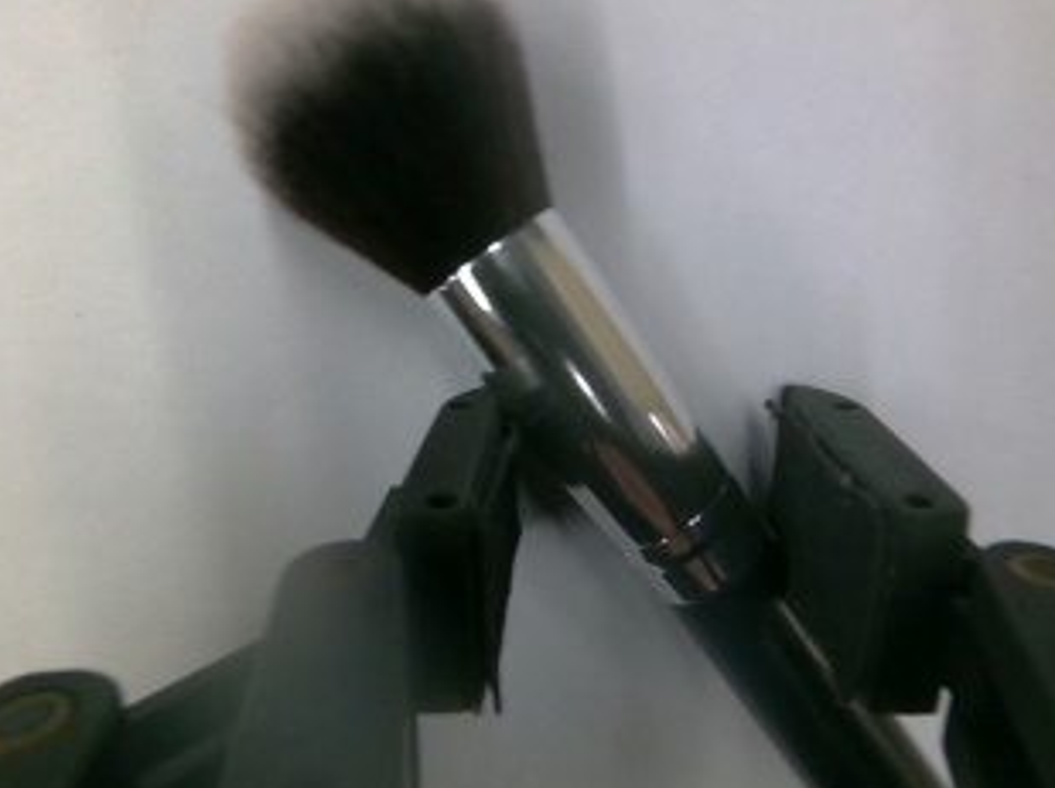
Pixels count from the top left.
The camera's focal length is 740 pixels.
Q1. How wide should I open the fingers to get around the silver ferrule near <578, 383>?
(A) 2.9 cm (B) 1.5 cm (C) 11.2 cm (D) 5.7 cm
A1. B

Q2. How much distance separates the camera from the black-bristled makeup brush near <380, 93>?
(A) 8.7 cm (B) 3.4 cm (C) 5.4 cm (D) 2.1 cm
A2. A

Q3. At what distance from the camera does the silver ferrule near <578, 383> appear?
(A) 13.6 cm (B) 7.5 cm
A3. B

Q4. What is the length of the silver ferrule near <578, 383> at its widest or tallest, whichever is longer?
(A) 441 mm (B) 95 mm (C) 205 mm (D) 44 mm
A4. D

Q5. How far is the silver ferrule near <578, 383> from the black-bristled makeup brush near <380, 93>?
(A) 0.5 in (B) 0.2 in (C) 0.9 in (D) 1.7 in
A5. D

